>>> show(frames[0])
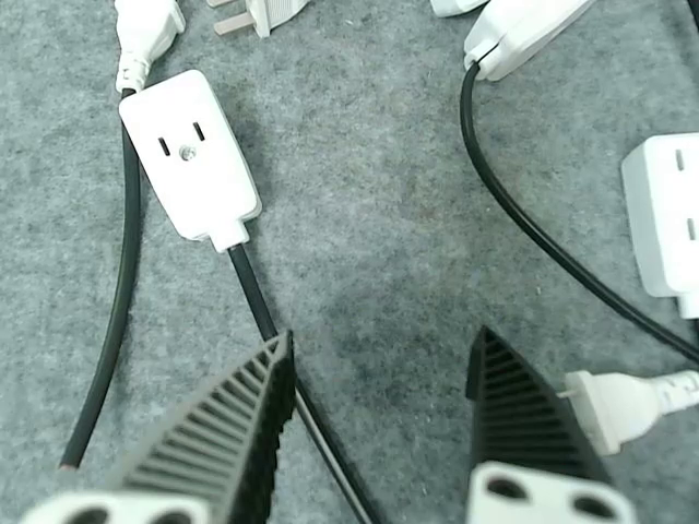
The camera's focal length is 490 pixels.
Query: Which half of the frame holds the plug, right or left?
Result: left
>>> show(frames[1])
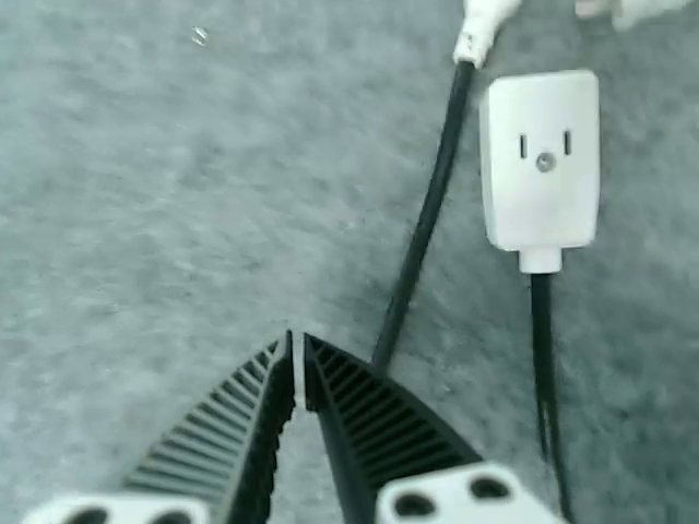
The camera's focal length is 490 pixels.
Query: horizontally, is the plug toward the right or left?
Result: right
